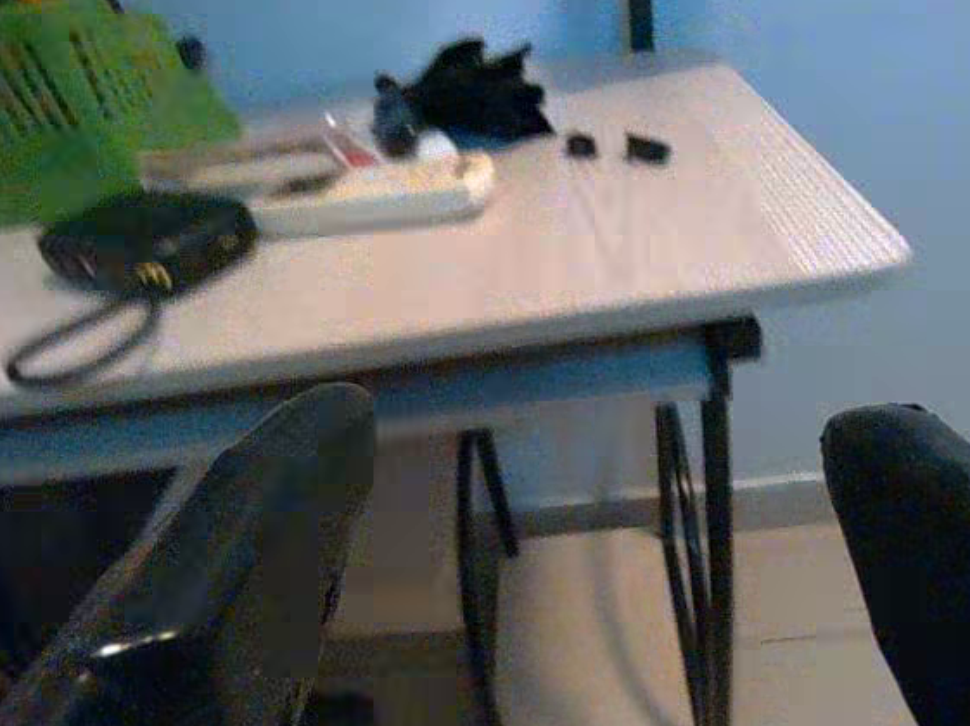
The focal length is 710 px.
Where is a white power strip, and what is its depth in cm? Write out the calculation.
Pixel: (445, 187)
Endpoints: (252, 213), (494, 182)
Size in pixels = √((494 - 252)² + (213 - 182)²) = 244 px
Physical size ≈ 12.8 cm
Depth = focal length × physical size / size in pixels = 710 × 12.8 / 244 = 37.2 cm
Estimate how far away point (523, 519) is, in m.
1.006
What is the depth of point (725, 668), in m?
0.632
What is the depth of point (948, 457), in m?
0.079
